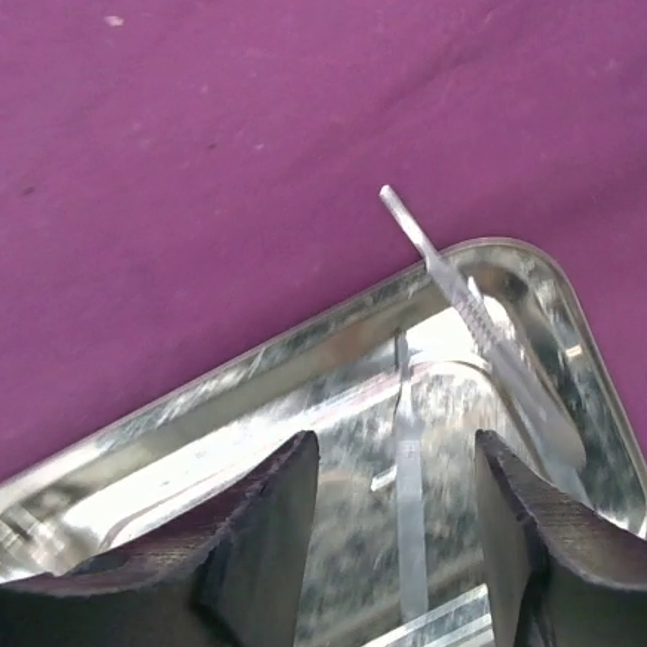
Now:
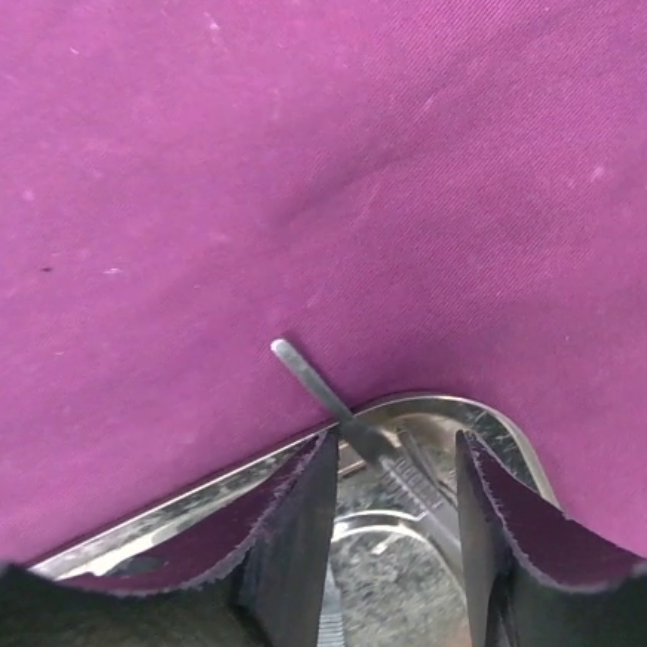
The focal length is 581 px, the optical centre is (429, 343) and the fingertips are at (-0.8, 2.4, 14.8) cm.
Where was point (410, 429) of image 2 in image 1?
[476, 276]
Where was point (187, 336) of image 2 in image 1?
[313, 194]
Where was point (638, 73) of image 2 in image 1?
out of view
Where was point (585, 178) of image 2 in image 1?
[602, 69]
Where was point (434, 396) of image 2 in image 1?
[495, 243]
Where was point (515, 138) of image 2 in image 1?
[551, 42]
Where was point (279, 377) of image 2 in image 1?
[384, 222]
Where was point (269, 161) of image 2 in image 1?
[374, 62]
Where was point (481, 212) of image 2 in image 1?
[527, 97]
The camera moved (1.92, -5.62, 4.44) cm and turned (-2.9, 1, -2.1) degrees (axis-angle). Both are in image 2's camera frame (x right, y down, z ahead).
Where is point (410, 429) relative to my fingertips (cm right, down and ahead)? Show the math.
Match in image 1: (476, 276)
Lens distortion: small
Without the rotation = (476, 276) rotated by (2.9, -1, 2.1) degrees = (469, 248)
Disparity in y = 248 - 429 = -181 px
Pixels from centre = 248 - 343 = -95 px
Depth = (focal length * move down - pixels from centre * move ahead) / disparity = (581 * (-5.62) - (-95) * 4.44) / (-181) = (-3265.22 - (-421.8)) / (-181) = -2843.42 / (-181) = 15.7 cm
Right of the camera = (x - centre x) * depth / focal length = (410 - 429) * 15.7 / 581 = -0.5 cm
Down from the camera = (y - centre y) * depth / focal length = (429 - 343) * 15.7 / 581 = 2.3 cm
Offset = (right, down, depth) - fingertips = (-0.5, 2.3, 15.7) - (-0.8, 2.4, 14.8) = (0.3, -0.1, 0.9) cm
Between the fingers? maybe
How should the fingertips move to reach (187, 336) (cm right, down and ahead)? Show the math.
Match in image 1: (313, 194)
Lens distortion: small
Without the rotation = (313, 194) rotated by (2.9, -1, 2.1) degrees = (307, 157)
Disparity in y = 157 - 336 = -179 px
Pixels from centre = 157 - 343 = -186 px
Depth = (focal length * move down - pixels from centre * move ahead) / disparity = (581 * (-5.62) - (-186) * 4.44) / (-179) = (-3265.22 - (-825.84)) / (-179) = -2439.38 / (-179) = 13.6 cm
Right of the camera = (x - centre x) * depth / focal length = (187 - 429) * 13.6 / 581 = -5.7 cm
Down from the camera = (y - centre y) * depth / focal length = (336 - 343) * 13.6 / 581 = -0.2 cm
Offset = (right, down, depth) - fingertips = (-5.7, -0.2, 13.6) - (-0.8, 2.4, 14.8) = (-4.9, -2.6, -1.2) cm
Between the fingers? no
